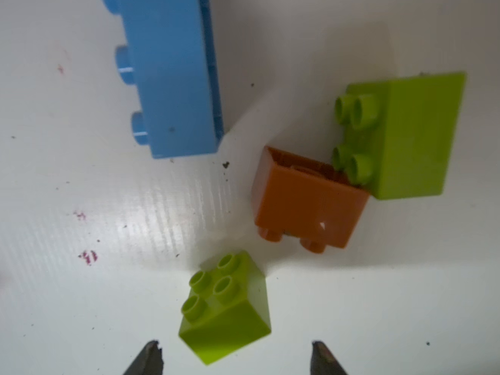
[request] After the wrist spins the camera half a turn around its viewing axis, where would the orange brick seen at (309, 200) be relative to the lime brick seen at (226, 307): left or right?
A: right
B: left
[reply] B
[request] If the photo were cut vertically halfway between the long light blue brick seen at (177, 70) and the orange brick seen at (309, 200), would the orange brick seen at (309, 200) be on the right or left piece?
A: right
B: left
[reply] A
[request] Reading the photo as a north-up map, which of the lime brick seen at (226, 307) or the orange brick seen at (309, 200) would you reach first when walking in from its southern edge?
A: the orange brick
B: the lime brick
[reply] B
